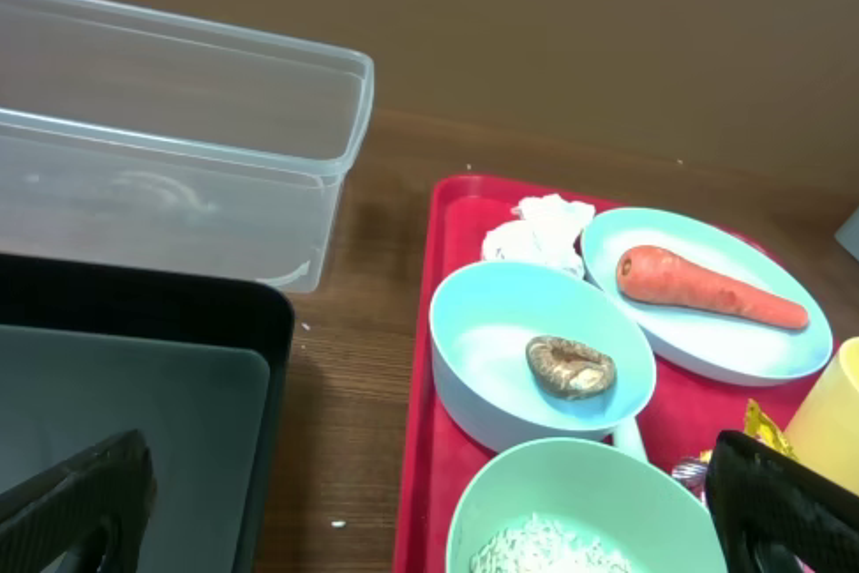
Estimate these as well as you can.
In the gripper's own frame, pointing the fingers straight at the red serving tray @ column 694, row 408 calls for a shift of 15.6 centimeters right and 15.9 centimeters down.
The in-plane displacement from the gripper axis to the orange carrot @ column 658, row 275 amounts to 15.1 centimeters right and 10.8 centimeters down.
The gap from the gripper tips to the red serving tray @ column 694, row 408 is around 29.7 centimeters.
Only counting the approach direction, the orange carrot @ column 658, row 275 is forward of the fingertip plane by 26.8 centimeters.
